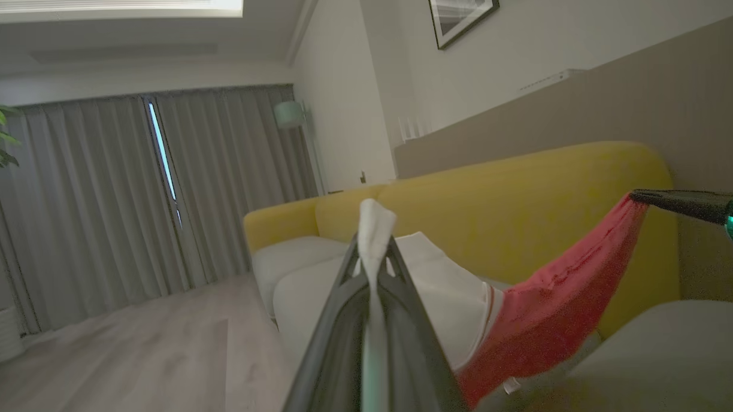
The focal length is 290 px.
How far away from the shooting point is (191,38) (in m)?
2.723

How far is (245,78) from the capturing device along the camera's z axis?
3254mm

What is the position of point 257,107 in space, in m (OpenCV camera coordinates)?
(-1.239, -1.126, 3.374)

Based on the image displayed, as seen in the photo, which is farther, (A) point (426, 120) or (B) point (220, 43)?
(B) point (220, 43)

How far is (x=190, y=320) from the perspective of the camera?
204.7 centimetres

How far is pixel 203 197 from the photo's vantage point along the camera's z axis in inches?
122.98

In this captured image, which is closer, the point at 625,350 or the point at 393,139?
the point at 625,350

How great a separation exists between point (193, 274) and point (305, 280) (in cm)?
250.1

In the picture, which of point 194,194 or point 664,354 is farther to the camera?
point 194,194

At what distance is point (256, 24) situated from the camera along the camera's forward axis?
2716 millimetres

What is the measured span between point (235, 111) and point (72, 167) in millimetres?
1591

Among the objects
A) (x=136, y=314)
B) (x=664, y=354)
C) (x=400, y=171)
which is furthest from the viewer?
(x=136, y=314)

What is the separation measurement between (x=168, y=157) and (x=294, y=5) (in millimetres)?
1931

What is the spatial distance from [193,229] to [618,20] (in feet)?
11.577

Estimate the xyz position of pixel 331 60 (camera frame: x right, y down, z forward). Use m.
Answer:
(-0.281, -1.171, 2.382)

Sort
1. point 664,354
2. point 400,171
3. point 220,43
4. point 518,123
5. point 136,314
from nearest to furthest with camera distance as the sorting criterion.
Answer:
point 664,354 → point 518,123 → point 400,171 → point 136,314 → point 220,43

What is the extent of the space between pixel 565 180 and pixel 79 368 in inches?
99.39

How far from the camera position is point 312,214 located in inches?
103.69

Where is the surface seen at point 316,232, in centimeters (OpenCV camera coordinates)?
(-45.0, 24.1, 264.1)

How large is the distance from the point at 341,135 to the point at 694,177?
2.185m

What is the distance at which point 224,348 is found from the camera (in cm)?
150.6

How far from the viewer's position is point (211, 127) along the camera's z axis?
3169 mm

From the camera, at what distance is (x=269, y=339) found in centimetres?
150.4
